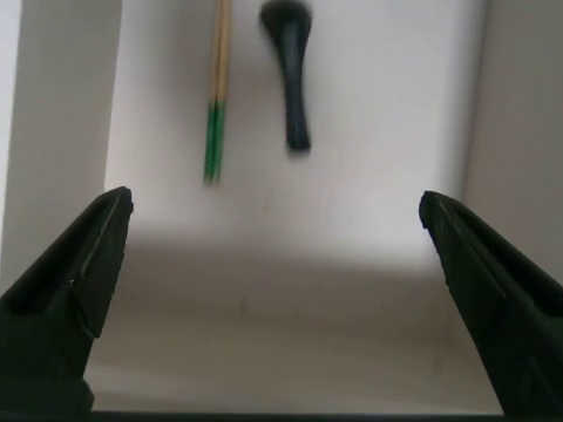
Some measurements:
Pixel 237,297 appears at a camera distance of 35 centimetres.
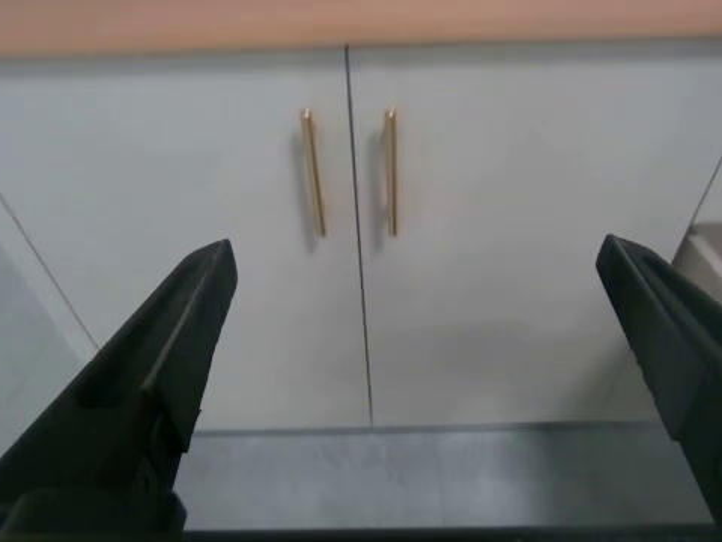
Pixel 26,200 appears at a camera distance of 56 centimetres.
